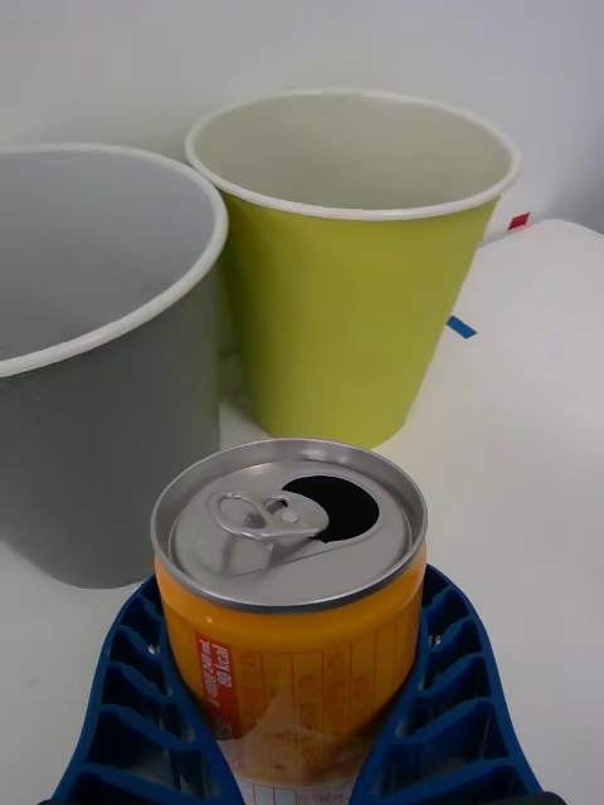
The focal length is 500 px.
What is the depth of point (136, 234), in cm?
31.3
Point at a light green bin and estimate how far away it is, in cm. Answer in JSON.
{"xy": [357, 258], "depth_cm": 26.3}
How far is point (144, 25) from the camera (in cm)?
29.9
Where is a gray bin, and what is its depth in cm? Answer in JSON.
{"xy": [101, 366], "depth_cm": 18.9}
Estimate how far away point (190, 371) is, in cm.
24.9
